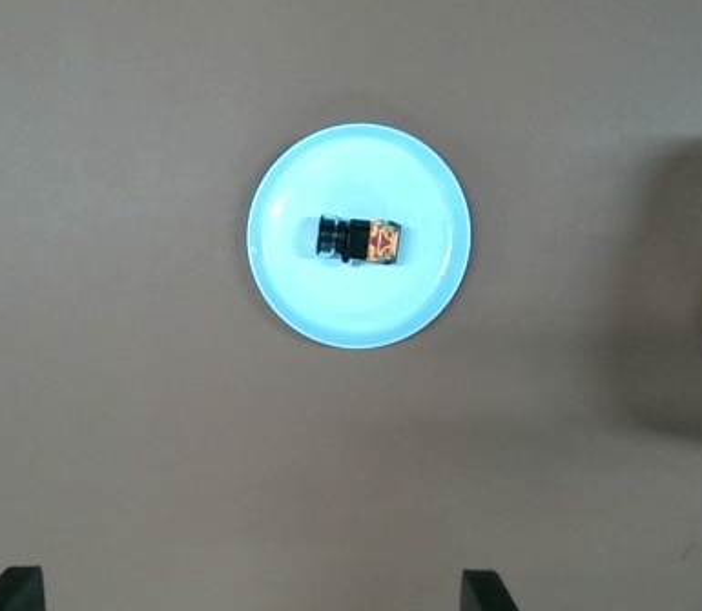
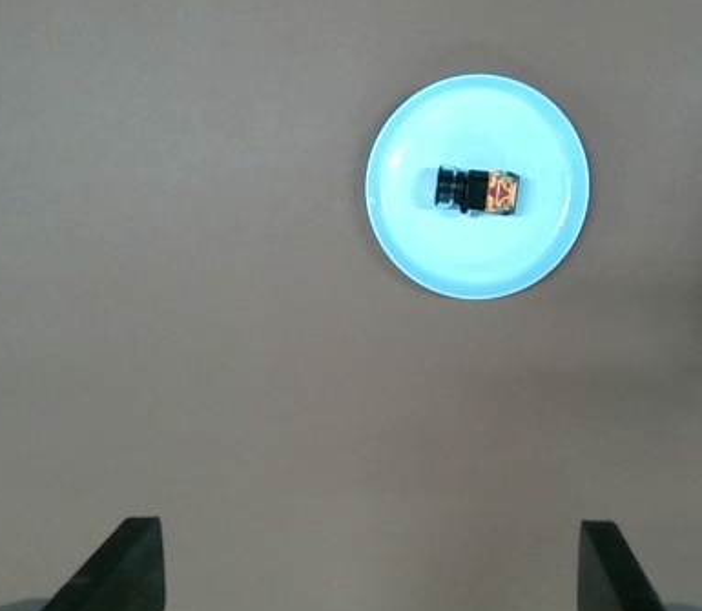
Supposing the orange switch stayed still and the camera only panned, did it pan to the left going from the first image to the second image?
yes
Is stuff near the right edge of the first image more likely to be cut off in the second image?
yes
